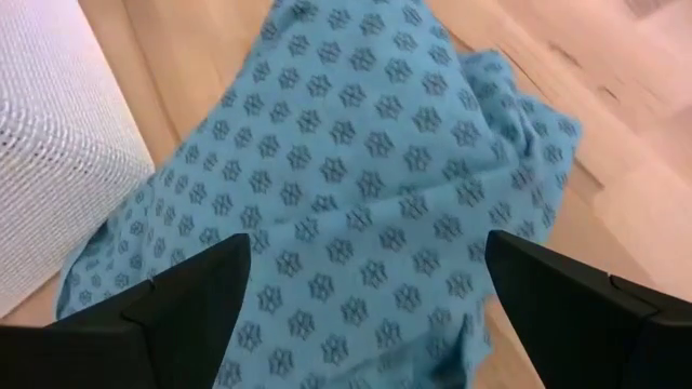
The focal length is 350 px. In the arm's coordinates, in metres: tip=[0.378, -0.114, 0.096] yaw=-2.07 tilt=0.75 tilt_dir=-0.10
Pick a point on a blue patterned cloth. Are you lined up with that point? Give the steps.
Blue patterned cloth: pixel (357, 185)
Going straight down, the gripper lands at: (403, 267)
Offset right in the picture ≈ -0.016 m
Offset up in the picture ≈ 0.034 m
Picture right, in the arm's axes = (cos(yaw), sin(yaw)) = (cos(-2.07), sin(-2.07)) = (-0.479, -0.878)
Picture up, in the arm's axes = (-sin(yaw), cos(yaw)) = (0.878, -0.479)
Move = offset right × picture right + offset up × picture up = -0.016 × (-0.479, -0.878) + 0.034 × (0.878, -0.479) = (0.038, -0.002) m
New position = tip + move = (0.378, -0.114) + (0.038, -0.002) = (0.416, -0.116) m
Length of the move = √(0.038² + (-0.002)²) = 0.038 m
Lined up (within 0.02 m)? 0.038 ≥ 0.02, so no
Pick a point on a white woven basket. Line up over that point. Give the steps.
White woven basket: pixel (49, 141)
Going straight down, the gripper lands at: (403, 267)
Offset right in the picture ≈ -0.197 m
Offset up in the picture ≈ 0.076 m
Picture right, in the arm's axes = (cos(yaw), sin(yaw)) = (cos(-2.07), sin(-2.07)) = (-0.479, -0.878)
Picture up, in the arm's axes = (-sin(yaw), cos(yaw)) = (0.878, -0.479)
Move = offset right × picture right + offset up × picture up = -0.197 × (-0.479, -0.878) + 0.076 × (0.878, -0.479) = (0.161, 0.137) m
New position = tip + move = (0.378, -0.114) + (0.161, 0.137) = (0.539, 0.023) m
Length of the move = √(0.161² + 0.137²) = 0.211 m
Already lined up (within 0.02 m)? 0.211 ≥ 0.02, so no
